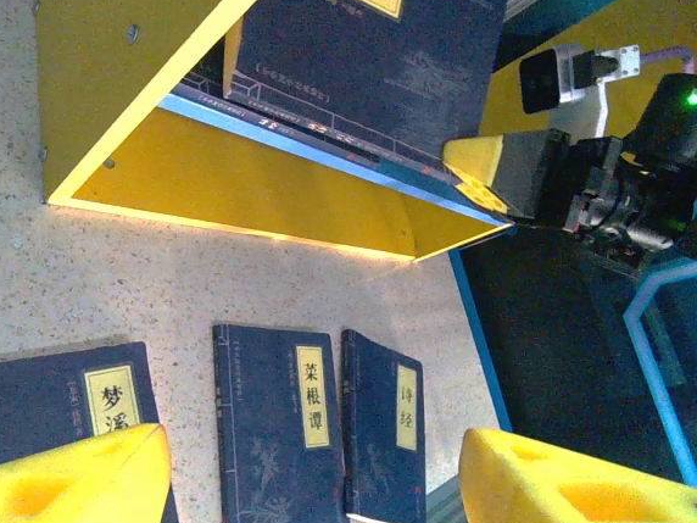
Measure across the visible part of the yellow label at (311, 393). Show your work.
Real size ~ 9.1 cm
Edges: (308, 347), (316, 446)
Size in pixels = sqrt((316 - 308)**2 + (446 - 347)**2) = 99 px
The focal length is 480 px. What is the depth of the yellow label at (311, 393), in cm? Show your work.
Distance from the camera = focal length * real size / size in pixels = 480 * 9.1 / 99 = 44.1 cm
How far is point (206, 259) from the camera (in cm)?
41.7
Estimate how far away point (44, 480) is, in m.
0.070
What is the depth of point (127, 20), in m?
0.256
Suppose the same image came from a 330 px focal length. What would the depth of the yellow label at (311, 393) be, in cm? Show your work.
Distance from the camera = focal length * real size / size in pixels = 330 * 9.1 / 99 = 30.3 cm
